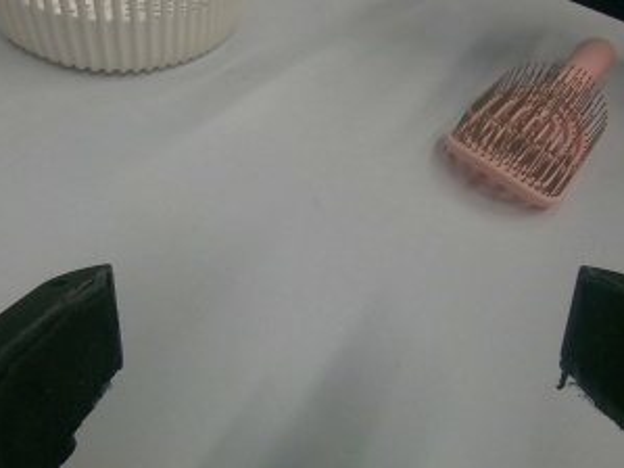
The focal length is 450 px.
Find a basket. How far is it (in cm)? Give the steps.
Location: (99, 36)
Endpoints: (7, 36), (226, 36)
Size in the image = 226 - 7 = 219 px
Actual size ≈ 11.9 cm
Distance = focal length × actual size / size in the image = 450 × 11.9 / 219 = 24.5 cm
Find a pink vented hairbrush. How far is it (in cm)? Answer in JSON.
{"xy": [529, 130], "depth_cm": 27.5}
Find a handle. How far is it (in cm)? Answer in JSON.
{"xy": [591, 57], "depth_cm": 34.3}
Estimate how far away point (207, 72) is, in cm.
27.5
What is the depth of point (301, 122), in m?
0.261
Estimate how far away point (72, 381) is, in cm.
7.3
